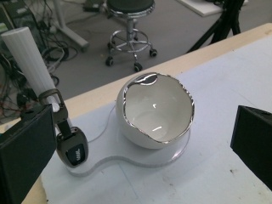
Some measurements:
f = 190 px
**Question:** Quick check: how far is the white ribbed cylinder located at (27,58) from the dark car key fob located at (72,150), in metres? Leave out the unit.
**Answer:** 0.140

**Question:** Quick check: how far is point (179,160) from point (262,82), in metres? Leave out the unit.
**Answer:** 0.325

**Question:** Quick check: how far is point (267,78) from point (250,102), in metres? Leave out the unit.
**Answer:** 0.112

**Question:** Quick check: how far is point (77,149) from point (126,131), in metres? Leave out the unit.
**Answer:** 0.084

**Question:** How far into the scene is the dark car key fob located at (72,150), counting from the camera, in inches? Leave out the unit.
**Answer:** 9.6

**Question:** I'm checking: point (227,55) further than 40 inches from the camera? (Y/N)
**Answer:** N

